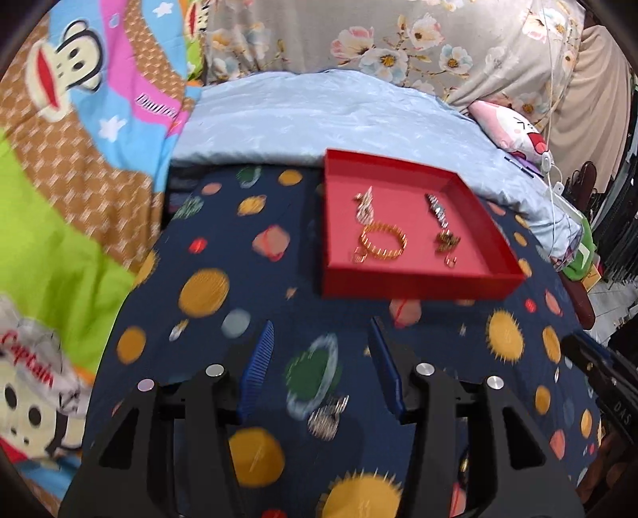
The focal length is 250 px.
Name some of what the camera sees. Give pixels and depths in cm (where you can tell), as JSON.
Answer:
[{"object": "gold bangle", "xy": [382, 240]}, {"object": "gold clip", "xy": [447, 238], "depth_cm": 29.4}, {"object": "pale blue quilt", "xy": [319, 118], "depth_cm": 48.8}, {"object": "silver watch", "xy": [436, 208], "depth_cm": 34.6}, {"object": "red tray", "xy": [418, 279], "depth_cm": 20.9}]

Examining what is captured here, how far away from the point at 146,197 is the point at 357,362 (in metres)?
0.342

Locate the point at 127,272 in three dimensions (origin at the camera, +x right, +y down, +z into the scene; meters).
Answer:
(-0.255, 0.018, 0.253)

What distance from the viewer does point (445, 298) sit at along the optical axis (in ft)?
0.786

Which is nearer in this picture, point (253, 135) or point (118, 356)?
point (118, 356)

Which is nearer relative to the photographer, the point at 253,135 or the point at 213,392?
the point at 213,392

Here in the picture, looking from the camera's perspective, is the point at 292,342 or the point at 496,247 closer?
the point at 292,342

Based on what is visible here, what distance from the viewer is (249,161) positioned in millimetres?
368

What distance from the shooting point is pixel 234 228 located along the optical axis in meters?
0.287

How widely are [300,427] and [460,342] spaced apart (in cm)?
17.5

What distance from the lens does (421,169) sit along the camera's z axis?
14.69 inches

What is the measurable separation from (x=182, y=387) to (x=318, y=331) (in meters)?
0.152

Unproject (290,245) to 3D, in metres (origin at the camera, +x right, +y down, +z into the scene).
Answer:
(-0.032, -0.015, 0.275)

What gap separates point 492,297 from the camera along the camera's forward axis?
0.242 metres

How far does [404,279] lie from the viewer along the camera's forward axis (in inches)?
8.25

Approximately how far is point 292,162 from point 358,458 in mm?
395

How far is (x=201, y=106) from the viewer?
516mm

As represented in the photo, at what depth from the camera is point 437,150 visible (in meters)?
0.480
